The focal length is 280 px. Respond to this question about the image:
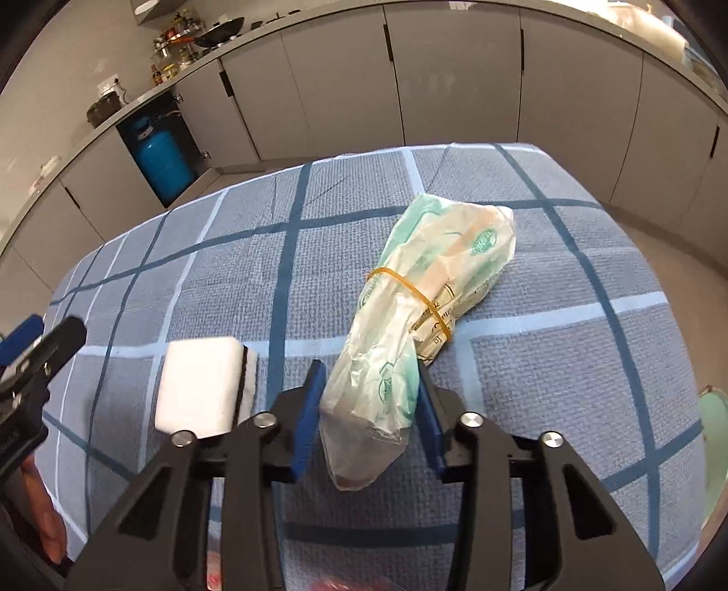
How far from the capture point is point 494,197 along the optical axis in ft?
0.666

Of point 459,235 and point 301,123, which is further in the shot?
point 301,123

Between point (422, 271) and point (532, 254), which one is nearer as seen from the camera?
point (422, 271)

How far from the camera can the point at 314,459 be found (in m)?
0.120

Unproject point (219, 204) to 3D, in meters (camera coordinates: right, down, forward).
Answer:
(-0.162, -0.105, 0.270)

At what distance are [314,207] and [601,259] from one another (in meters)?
0.234

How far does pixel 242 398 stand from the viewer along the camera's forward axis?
13.0 centimetres

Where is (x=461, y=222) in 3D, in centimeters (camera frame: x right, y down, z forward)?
(4.9, -3.9, 13.3)

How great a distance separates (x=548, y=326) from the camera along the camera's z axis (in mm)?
136

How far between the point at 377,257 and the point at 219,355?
0.114 meters

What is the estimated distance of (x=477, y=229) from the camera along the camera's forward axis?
13.0 cm

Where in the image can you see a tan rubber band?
(409,291)

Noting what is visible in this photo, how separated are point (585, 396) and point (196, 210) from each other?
0.395 meters

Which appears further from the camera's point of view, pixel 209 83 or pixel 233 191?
pixel 209 83

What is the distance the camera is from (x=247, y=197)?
0.260 m

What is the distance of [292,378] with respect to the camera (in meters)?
0.147

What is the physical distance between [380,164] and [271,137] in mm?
1226

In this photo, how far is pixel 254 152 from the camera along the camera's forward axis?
128.1 cm
